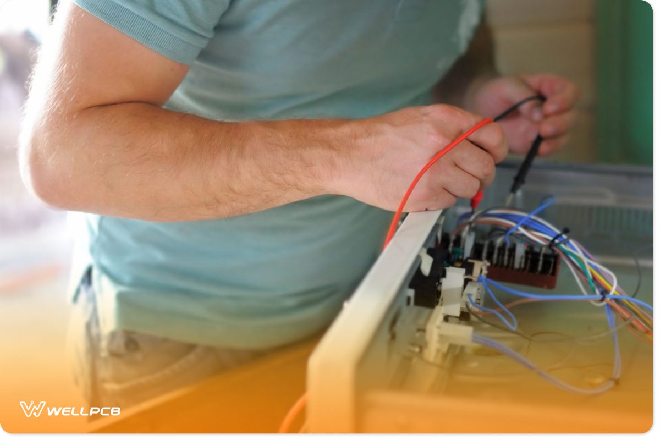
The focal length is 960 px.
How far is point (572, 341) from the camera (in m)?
0.795
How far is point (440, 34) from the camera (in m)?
1.064
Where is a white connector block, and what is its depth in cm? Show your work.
Position in the image: (452, 290)
Opposite edges: (450, 315), (455, 267)
Apparent size = √((455 - 450)² + (315 - 267)²) = 48 px
Actual size ≈ 3.8 cm
Distance from the camera = focal length · actual size / apparent size = 960 · 3.8 / 48 = 76.0 cm
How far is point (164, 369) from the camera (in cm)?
106.0
